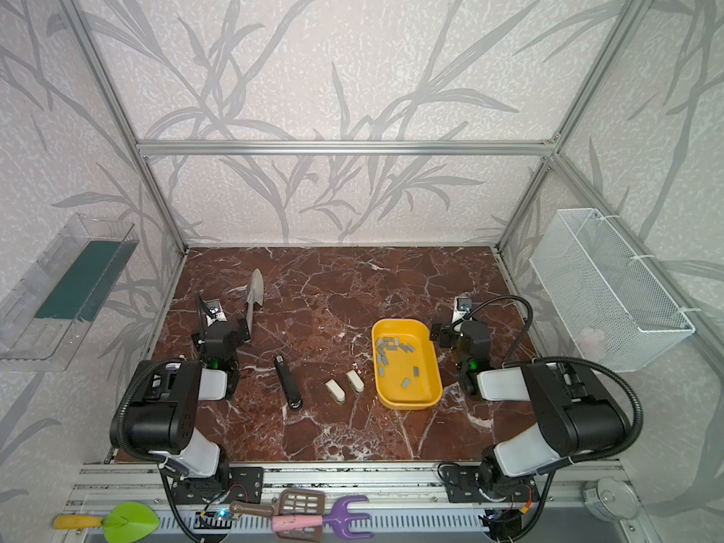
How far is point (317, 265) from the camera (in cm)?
118.4
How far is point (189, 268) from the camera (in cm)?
117.1
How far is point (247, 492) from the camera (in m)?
0.740
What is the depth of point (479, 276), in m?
1.158
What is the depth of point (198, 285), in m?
1.127
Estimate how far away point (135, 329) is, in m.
1.000
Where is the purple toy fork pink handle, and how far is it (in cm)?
(340, 516), 69.9 cm
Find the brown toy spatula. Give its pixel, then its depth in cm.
(292, 501), 73.9 cm
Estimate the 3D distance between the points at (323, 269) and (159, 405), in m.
0.760
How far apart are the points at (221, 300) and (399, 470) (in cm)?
70.3
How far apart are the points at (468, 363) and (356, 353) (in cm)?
32.1
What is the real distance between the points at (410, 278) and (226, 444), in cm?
74.5
